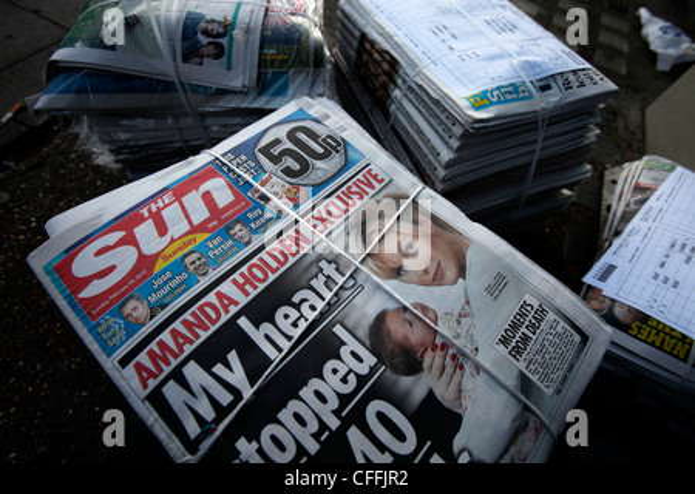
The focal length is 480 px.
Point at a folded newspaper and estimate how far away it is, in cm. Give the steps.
Location: (320, 307)
Opposite edges: (47, 243), (593, 372)
Apparent size = √((593 − 47)² + (372 − 243)²) = 561 px
Actual size ≈ 42.0 cm
Distance = focal length × actual size ÷ apparent size = 480 × 42.0 ÷ 561 = 35.9 cm
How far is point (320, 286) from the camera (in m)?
0.36
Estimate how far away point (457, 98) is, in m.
0.42
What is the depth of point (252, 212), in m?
0.39
